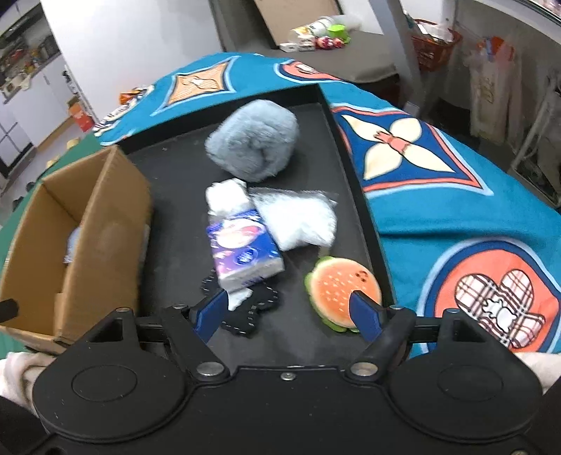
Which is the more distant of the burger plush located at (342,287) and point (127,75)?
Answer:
Point (127,75)
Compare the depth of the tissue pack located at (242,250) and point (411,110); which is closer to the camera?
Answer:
The tissue pack located at (242,250)
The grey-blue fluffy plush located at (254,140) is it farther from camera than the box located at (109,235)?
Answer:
Yes
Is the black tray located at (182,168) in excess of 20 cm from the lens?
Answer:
Yes
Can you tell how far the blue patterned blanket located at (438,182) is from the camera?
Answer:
Roughly 9.3 in
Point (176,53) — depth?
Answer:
Roughly 44.3 in
